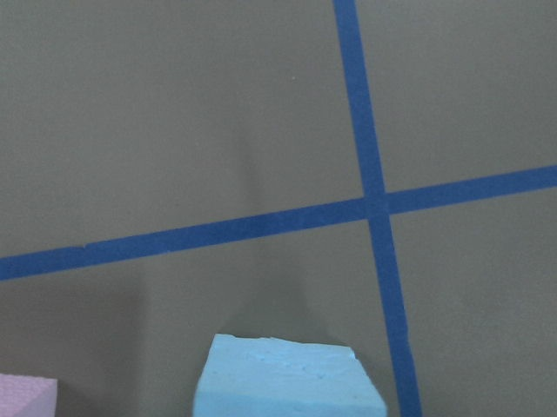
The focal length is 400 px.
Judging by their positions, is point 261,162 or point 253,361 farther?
point 261,162

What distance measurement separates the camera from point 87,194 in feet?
0.59

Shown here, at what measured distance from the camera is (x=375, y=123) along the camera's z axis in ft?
0.61

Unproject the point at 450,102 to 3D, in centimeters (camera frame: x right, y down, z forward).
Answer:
(7.9, -5.0, 18.6)

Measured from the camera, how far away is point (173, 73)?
0.18 m

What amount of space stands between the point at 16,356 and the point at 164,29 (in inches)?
6.27

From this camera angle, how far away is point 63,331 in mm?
178

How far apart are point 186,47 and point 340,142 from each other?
0.08 m

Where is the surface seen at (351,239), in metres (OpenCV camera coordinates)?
(0.033, 0.013, 0.184)

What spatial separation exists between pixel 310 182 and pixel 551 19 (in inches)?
5.42

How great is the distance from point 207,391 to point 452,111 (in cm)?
15.7

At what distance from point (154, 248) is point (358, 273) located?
0.304 ft

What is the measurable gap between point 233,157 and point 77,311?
9.7cm

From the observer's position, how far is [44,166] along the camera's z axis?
17.8 cm

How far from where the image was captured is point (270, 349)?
16.8 centimetres

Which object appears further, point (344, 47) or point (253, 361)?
point (344, 47)

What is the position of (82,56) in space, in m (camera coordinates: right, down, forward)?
(-0.087, -0.068, 0.178)

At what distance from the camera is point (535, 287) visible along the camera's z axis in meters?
0.19

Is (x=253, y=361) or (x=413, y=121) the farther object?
(x=413, y=121)

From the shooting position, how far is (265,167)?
0.18 metres

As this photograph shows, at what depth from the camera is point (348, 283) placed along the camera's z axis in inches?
7.26
